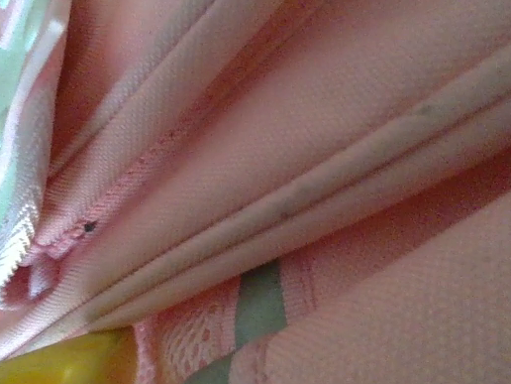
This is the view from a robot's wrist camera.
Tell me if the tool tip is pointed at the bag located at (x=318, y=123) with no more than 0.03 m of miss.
no
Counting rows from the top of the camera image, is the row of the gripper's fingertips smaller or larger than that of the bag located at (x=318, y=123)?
larger
